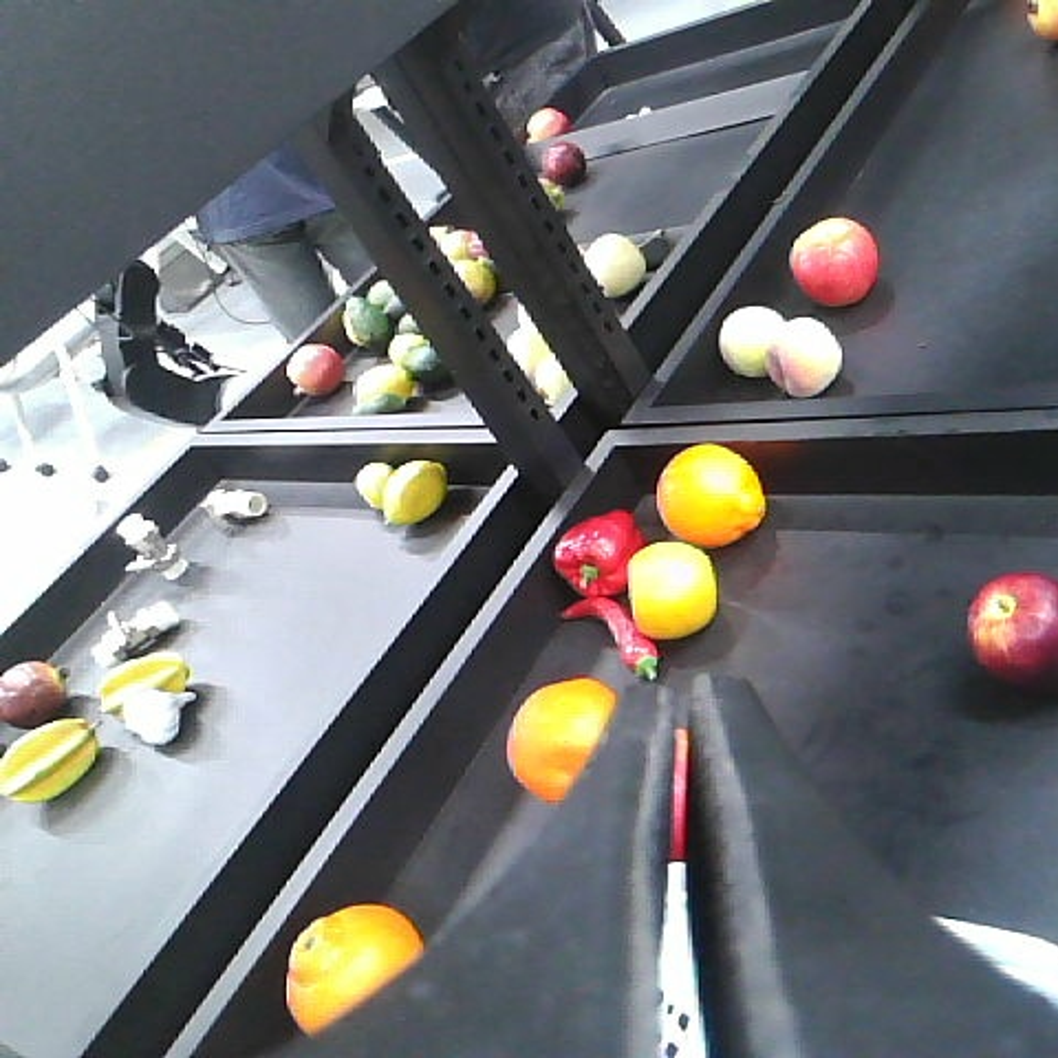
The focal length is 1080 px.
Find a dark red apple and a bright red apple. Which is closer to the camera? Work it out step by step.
Dark red apple: at (1030, 640), depth ≈ 69.5 cm
Bright red apple: at (834, 258), depth ≈ 118.6 cm
Comparison: 69.5 < 118.6
Answer: dark red apple
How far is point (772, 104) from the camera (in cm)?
180.5
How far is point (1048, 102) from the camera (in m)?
1.39
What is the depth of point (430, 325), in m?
0.98
